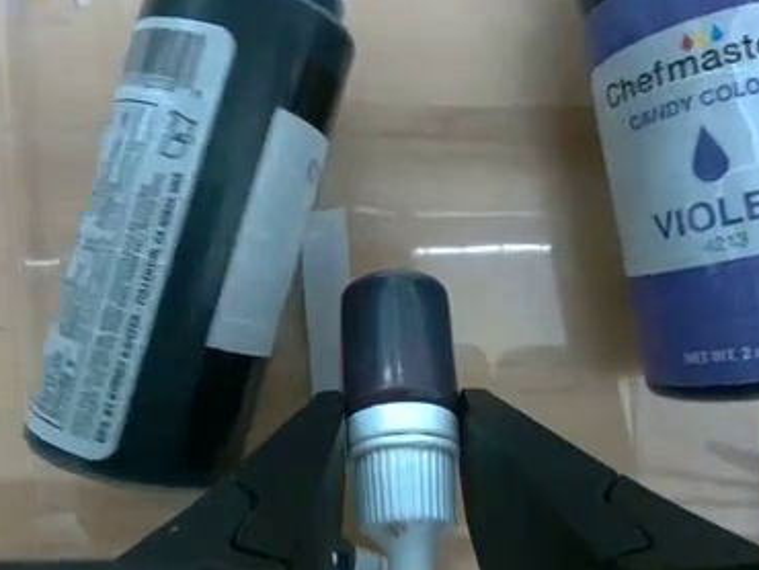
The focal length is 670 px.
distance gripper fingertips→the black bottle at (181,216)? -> 5.0 centimeters
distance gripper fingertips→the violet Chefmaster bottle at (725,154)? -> 6.2 centimeters
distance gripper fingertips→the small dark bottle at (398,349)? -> 1.6 centimeters
